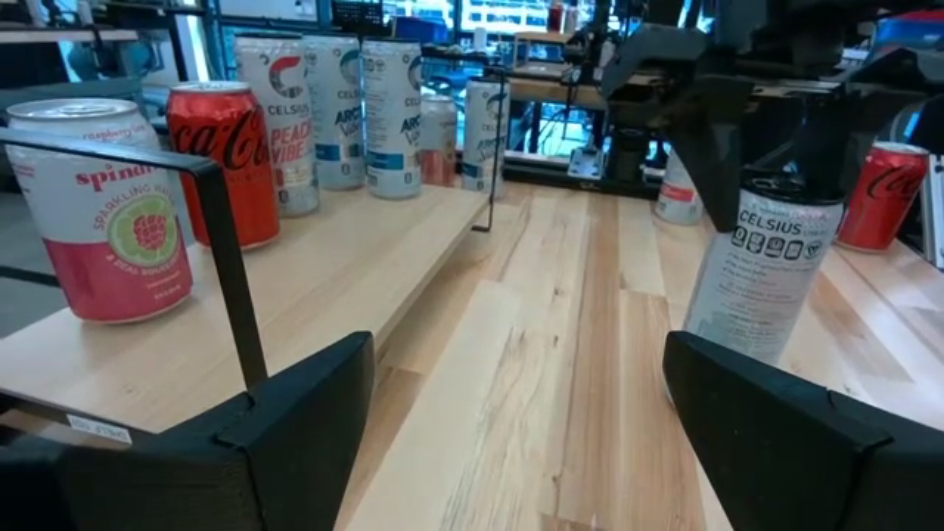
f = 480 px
**Please identify which of the black-topped can at pixel (761, 260) and the dark-topped can at pixel (214, 111) is closest to the gripper fingertips. Reply in plain English.**
It would be the black-topped can.

**Is 0.7 metres more than the distance from the fingertips to the white can at pixel (391, 56)? Return a boolean.**
true

**How far does the pink can at pixel (103, 211) sit to either side of the jaws? Reply in plain English.**
Probably 0.201 metres left.

**Give me the depth of the pink can at pixel (103, 211). Reply in plain English.**
The pink can at pixel (103, 211) sits about 0.242 metres away.

